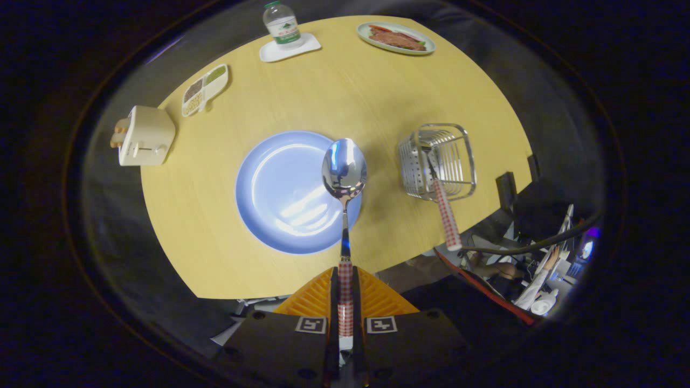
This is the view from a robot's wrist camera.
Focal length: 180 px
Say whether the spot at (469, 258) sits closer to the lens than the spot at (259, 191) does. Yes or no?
no
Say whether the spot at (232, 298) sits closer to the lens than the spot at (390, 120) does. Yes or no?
no
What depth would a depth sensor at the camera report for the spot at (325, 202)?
10.8 inches
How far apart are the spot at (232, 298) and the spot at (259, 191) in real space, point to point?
13.4 inches
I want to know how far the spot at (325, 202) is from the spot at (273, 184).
3.6 inches
